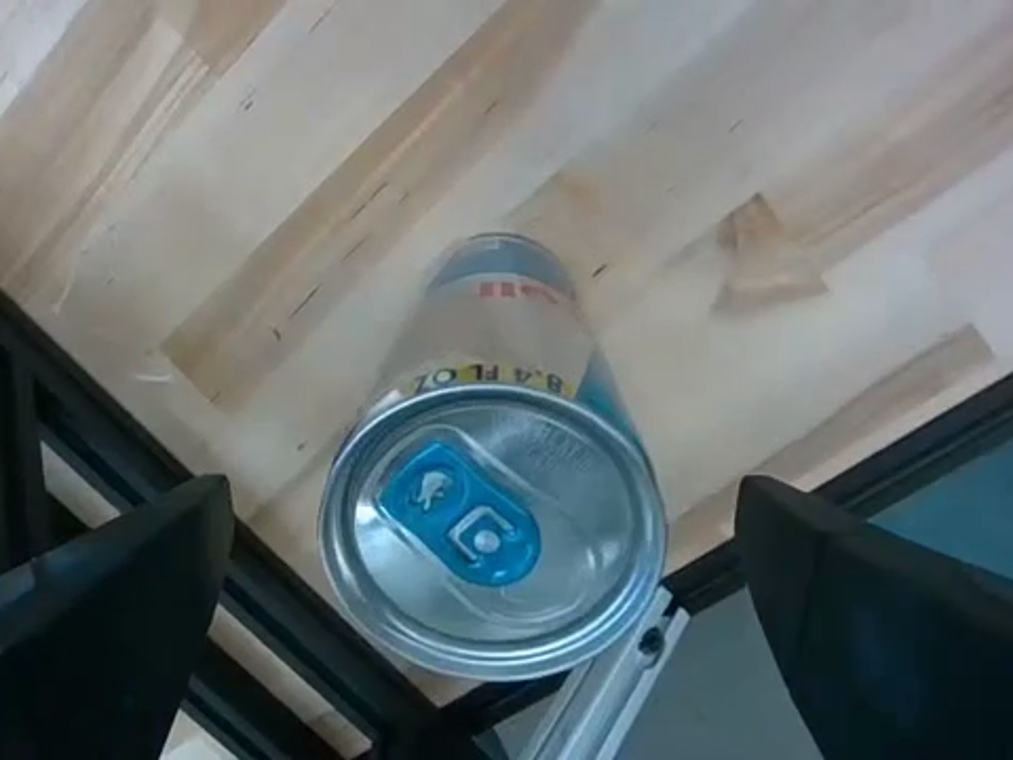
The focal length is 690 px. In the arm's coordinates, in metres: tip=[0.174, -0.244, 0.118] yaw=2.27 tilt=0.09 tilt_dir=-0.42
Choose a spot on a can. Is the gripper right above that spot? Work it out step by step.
Can: pixel (494, 514)
Where the gripper would land: (476, 505)
Error right in the image: about 0.002 m
Error up in the image: about 0.006 m
Image right, in the arm's axes = (cos(yaw), sin(yaw)) = (cos(2.27), sin(2.27)) = (-0.644, 0.765)
Image up, in the arm's axes = (-sin(yaw), cos(yaw)) = (-0.765, -0.644)
Move = error right * image right + error up * image up = 0.002 * (-0.644, 0.765) + 0.006 * (-0.765, -0.644) = (-0.006, -0.002) m
Target = tip + move = (0.174, -0.244) + (-0.006, -0.002) = (0.168, -0.246) m
Distance to move = sqrt((-0.006)^2 + (-0.002)^2) = 0.006 m
Lined up (within 0.02 m)? 0.006 < 0.02, so yes
